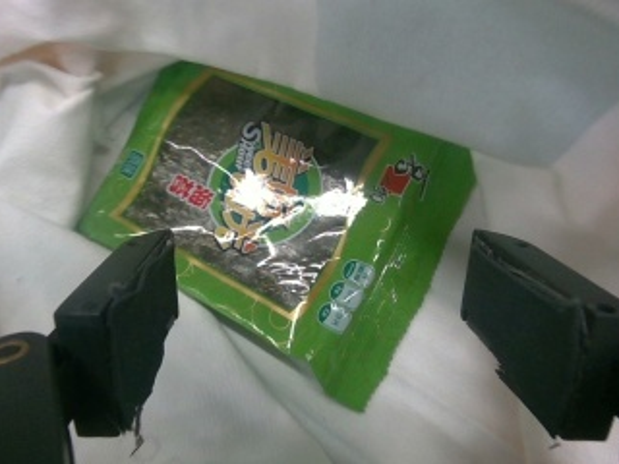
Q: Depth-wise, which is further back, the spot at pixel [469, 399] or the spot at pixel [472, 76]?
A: Measured from the camera, the farther of the spot at pixel [469, 399] and the spot at pixel [472, 76] is the spot at pixel [469, 399].
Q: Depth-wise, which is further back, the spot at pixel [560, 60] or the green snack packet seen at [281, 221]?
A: Measured from the camera, the farther of the spot at pixel [560, 60] and the green snack packet seen at [281, 221] is the green snack packet seen at [281, 221].
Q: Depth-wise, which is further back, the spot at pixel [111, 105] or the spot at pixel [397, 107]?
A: Measured from the camera, the farther of the spot at pixel [111, 105] and the spot at pixel [397, 107] is the spot at pixel [111, 105].
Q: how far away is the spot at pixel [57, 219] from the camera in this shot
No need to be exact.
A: Along the camera's viewing axis, the spot at pixel [57, 219] is 17 cm out.
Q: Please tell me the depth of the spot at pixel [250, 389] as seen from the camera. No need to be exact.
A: Measured from the camera, the spot at pixel [250, 389] is 15 cm away.
